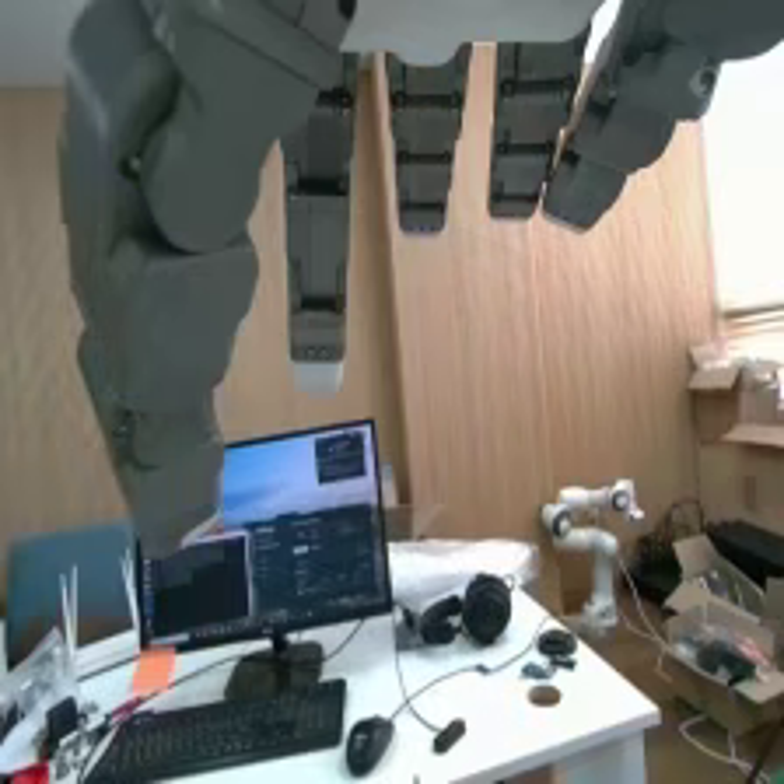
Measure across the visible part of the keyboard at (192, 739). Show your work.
True size ≈ 43.4 cm
Edge pixels: (102, 756), (340, 713)
Size in pixels = √((340 - 102)² + (756 - 713)²) = 242 px
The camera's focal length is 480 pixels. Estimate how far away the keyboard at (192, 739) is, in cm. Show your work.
Depth = focal length × true size / size in pixels = 480 × 43.4 / 242 = 86.1 cm
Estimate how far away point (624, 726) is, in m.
0.77
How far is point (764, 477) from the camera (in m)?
2.67
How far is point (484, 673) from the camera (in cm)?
95.2
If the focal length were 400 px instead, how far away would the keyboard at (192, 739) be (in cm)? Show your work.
Depth = focal length × true size / size in pixels = 400 × 43.4 / 242 = 71.7 cm
